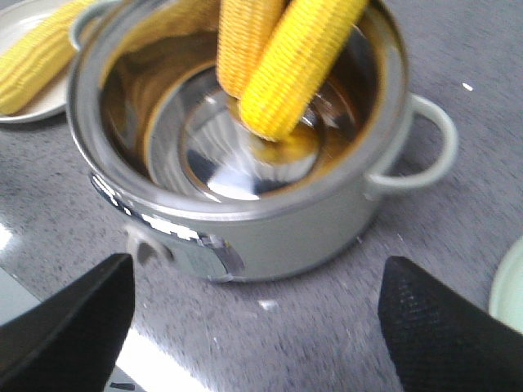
how far till the fingertips are even with the corn @ (42, 52)
(in centimetres) Answer in a sentence.

The forward distance from the fingertips along the gripper's pointing direction to the corn @ (42, 52) is 36.5 cm.

Could you tell me how far to the left or right the pot is from the fingers? (in centimetres) Answer in a sentence.

The left-right offset of the pot with respect to the end effector is 1.7 cm left.

how much further does the gripper need to advance to be level with the pot
(in centimetres) Answer in a sentence.

The pot lies ahead of the gripper tips, along the gripper axis, by 11.3 cm.

Which direction and how far sideways to align the fingertips with the corn @ (42, 52)? (in centimetres) Answer in a sentence.

To line the gripper up with the corn @ (42, 52), it needs to move 23.9 cm left.

Compute the up-down displacement of the corn @ (42, 52) from the gripper's pointing axis in the gripper's own frame. (in centimetres) Answer in a sentence.

Looking through the wrist camera, the vertical separation between the gripper's forward line and the corn @ (42, 52) is 4.8 cm up.

